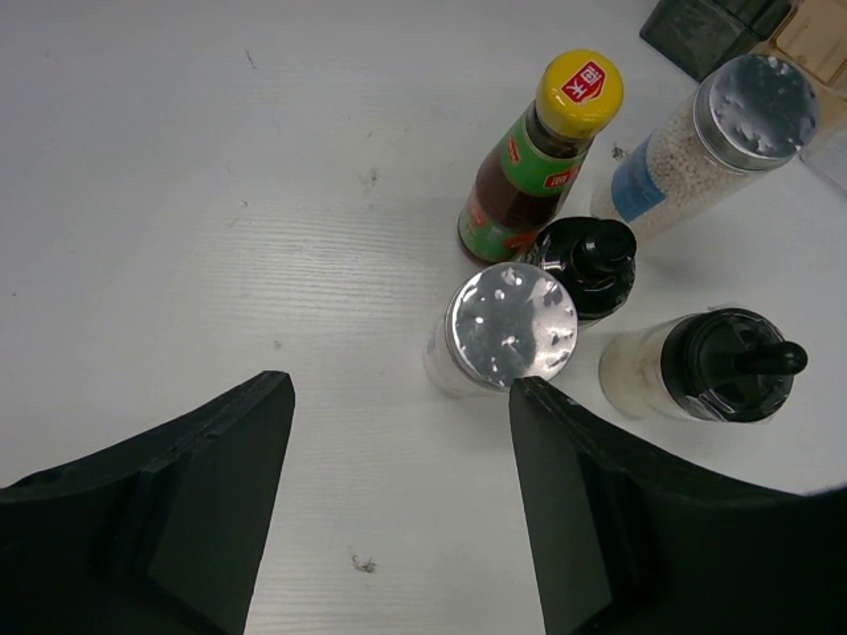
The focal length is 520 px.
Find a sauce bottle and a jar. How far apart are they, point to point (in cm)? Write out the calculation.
Sauce bottle: pixel (531, 168), depth ≈ 24.1 cm
Jar: pixel (755, 113), depth ≈ 24.8 cm
Offset across the image ≈ 11.5 cm
Depth offset = 24.8 - 24.1 = 0.7 cm
Straight-line distance = sqrt(offset across the image^2 + depth offset^2) = sqrt(11.5^2 + 0.7^2) = 11.5 cm
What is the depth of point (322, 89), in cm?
39.4
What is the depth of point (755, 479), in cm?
37.0
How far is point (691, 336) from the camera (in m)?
0.272
